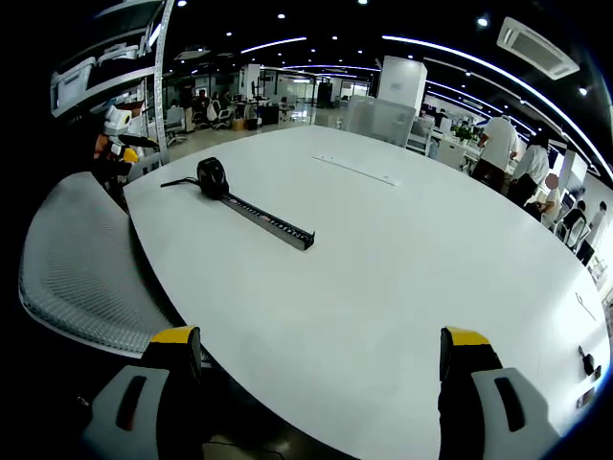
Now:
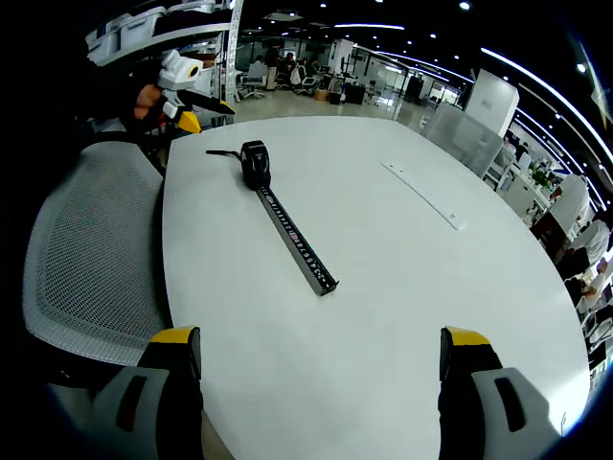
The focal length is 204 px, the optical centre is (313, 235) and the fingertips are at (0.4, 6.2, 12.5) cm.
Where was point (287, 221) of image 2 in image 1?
[255, 210]
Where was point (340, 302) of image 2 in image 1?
[321, 250]
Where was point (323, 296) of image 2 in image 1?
[306, 250]
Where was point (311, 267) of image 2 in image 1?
[288, 232]
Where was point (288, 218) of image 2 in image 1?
[255, 208]
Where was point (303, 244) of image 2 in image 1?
[274, 220]
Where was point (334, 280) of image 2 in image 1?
[310, 233]
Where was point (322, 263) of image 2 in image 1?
[295, 226]
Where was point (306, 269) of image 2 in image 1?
[284, 236]
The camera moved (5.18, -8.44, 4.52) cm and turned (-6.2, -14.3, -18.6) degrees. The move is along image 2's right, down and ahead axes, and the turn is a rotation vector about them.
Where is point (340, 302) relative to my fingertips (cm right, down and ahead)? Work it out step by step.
Same point in image 1: (321, 250)
Lens distortion: small
Corrected for the turn = (321, 250) rotated by (6.2, 14.3, 18.6) degrees = (371, 239)
Parallax in y = 239 - 302 = -63 px
Pixels from centre = 239 - 235 = 4 px
Depth = (focal length * move down - pixels from centre * move ahead) / parallax = (204 * (-8.44) - 4 * 4.52) / (-63) = (-1721.76 - 18.08) / (-63) = -1739.84 / (-63) = 27.6 cm
Right of the camera ~ 3.8 cm
Down from the camera ~ 9.4 cm
Offset = (right, down, depth) - fingertips = (3.8, 9.4, 27.6) - (0.4, 6.2, 12.5) = (3.4, 3.2, 15.1) cm
Between the fingers? no
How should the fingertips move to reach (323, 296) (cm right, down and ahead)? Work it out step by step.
Same point in image 1: (306, 250)
Lens distortion: small
Corrected for the turn = (306, 250) rotated by (6.2, 14.3, 18.6) degrees = (356, 234)
Parallax in y = 234 - 296 = -62 px
Pixels from centre = 234 - 235 = -1 px
Depth = (focal length * move down - pixels from centre * move ahead) / parallax = (204 * (-8.44) - (-1) * 4.52) / (-62) = (-1721.76 - (-4.52)) / (-62) = -1717.24 / (-62) = 27.7 cm
Right of the camera ~ 1.3 cm
Down from the camera ~ 8.5 cm
Offset = (right, down, depth) - fingertips = (1.3, 8.5, 27.7) - (0.4, 6.2, 12.5) = (0.9, 2.3, 15.2) cm
Between the fingers? no
